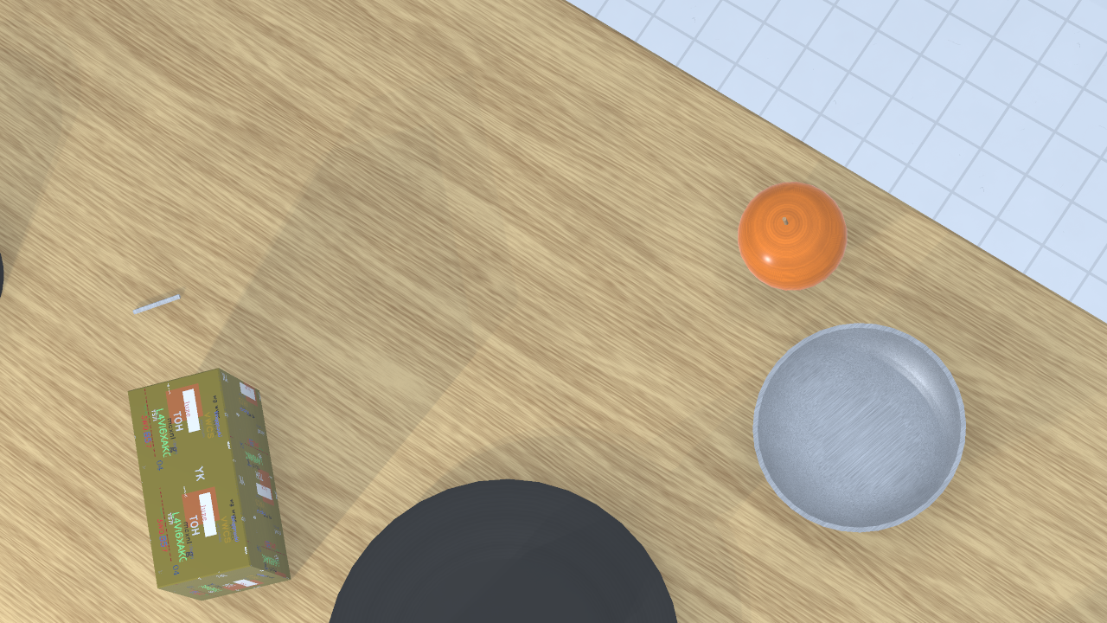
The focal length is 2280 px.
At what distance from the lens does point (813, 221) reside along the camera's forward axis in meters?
1.416

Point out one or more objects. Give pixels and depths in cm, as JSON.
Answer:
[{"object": "box", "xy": [207, 485], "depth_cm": 144.5}]

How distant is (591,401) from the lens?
4.869ft

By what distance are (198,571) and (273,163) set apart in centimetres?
30.1

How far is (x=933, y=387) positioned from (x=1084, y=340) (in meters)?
0.101

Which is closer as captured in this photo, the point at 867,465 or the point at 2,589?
the point at 867,465

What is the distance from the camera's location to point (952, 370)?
143.7cm

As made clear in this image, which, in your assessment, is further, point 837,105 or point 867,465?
point 837,105

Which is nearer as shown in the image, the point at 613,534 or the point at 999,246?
the point at 613,534

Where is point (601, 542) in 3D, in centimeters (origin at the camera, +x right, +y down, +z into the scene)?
(3.1, 14.7, 144.8)

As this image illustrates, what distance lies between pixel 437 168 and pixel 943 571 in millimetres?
433

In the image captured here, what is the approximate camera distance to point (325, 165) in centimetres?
156.3

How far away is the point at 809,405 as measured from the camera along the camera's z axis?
4.734 feet

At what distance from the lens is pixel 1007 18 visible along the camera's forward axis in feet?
7.990

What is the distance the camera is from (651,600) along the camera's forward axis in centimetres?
143.1

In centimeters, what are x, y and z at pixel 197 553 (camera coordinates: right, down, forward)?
(-22.5, 15.3, 143.6)

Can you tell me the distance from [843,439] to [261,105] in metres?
0.470

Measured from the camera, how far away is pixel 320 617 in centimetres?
149.1
